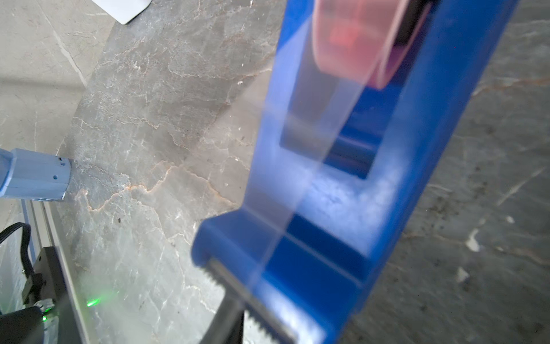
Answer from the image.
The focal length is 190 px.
### The spot at pixel (x=127, y=275) — depth?
A. 10.2 centimeters B. 17.8 centimeters
B

### Order the spot at pixel (x=82, y=113) and the spot at pixel (x=88, y=267) by distance to the camera: which is closest?
A. the spot at pixel (x=88, y=267) B. the spot at pixel (x=82, y=113)
A

### Kindly provide the distance between the spot at pixel (x=61, y=80) and the spot at pixel (x=142, y=286).
A. 79.8 centimeters B. 42.2 centimeters
B

### Depth estimate for the spot at pixel (x=231, y=187), please.
A. 13.9 centimeters B. 25.4 centimeters
A

### Find the depth of the spot at pixel (x=61, y=80).
A. 56.0 centimeters B. 36.1 centimeters
B

### The spot at pixel (x=142, y=286) vs the spot at pixel (x=275, y=42), which is nearer the lens?
A. the spot at pixel (x=275, y=42) B. the spot at pixel (x=142, y=286)
A

